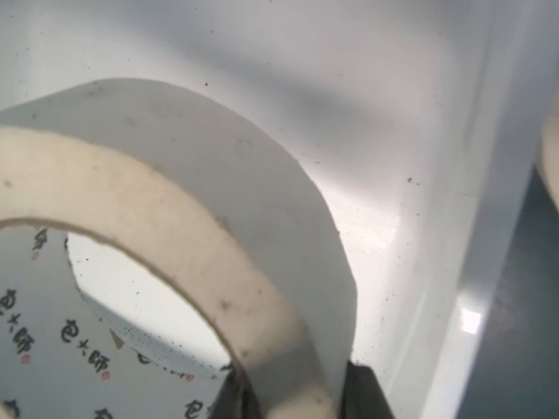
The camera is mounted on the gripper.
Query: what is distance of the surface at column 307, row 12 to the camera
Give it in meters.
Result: I'd estimate 0.191m.
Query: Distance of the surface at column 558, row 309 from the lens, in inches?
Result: 7.6in, roughly.
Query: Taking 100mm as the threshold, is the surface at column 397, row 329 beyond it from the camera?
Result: Yes.
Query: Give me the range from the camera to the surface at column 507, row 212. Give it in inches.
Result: Roughly 4.0in.
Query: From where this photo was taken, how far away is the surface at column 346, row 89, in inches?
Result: 7.7in or so.
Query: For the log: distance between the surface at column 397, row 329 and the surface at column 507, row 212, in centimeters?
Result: Close to 13.7cm.
